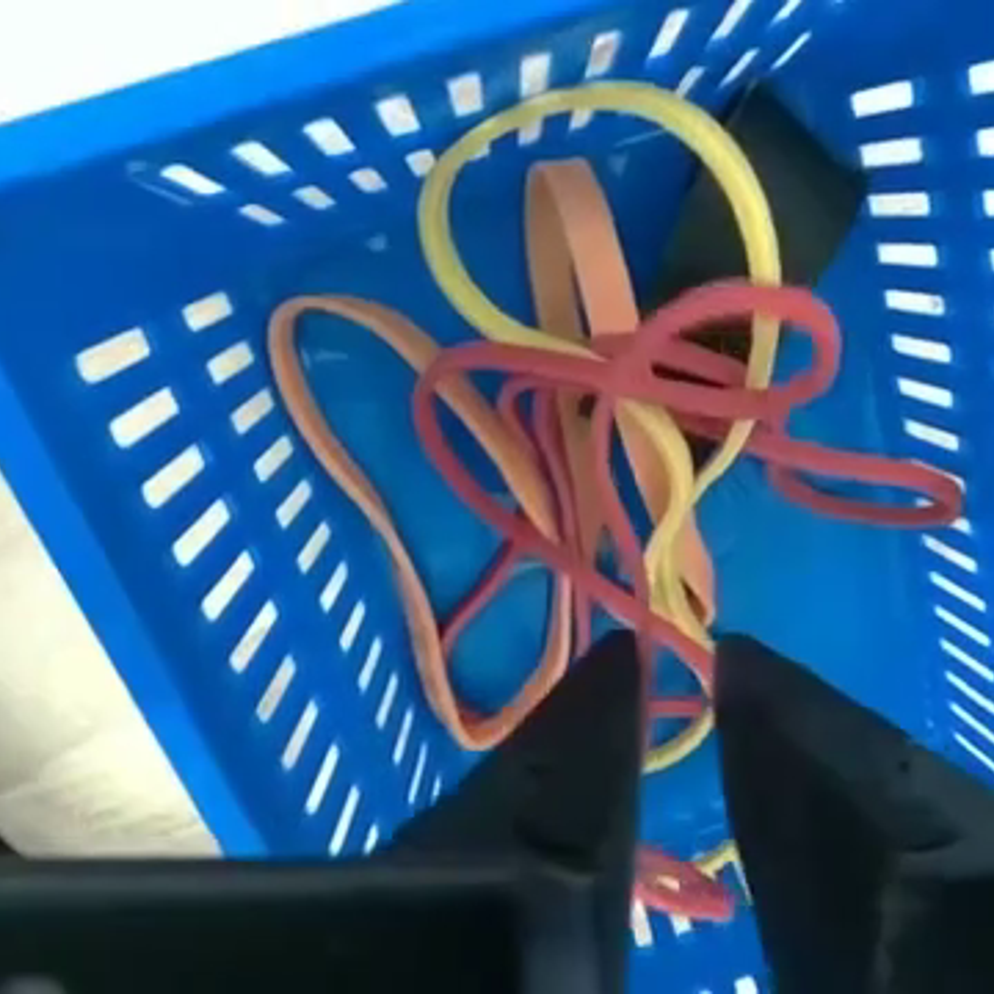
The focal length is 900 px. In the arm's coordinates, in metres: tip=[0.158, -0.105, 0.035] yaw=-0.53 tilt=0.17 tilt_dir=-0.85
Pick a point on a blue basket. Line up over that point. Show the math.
Blue basket: pixel (109, 230)
Where the gripper would land: (630, 550)
Error right in the image ≈ -0.057 m
Error up in the image ≈ 0.051 m
Image right, in the arm's axes = (cos(yaw), sin(yaw)) = (cos(-0.53), sin(-0.53)) = (0.863, -0.506)
Image up, in the arm's axes = (-sin(yaw), cos(yaw)) = (0.506, 0.863)
Move = error right × image right + error up × image up = -0.057 × (0.863, -0.506) + 0.051 × (0.506, 0.863) = (-0.023, 0.073) m
Target = tip + move = (0.158, -0.105) + (-0.023, 0.073) = (0.135, -0.032) m
Distance to move = √((-0.023)² + 0.073²) = 0.077 m
Already lined up (within 0.02 m)? 0.077 ≥ 0.02, so no
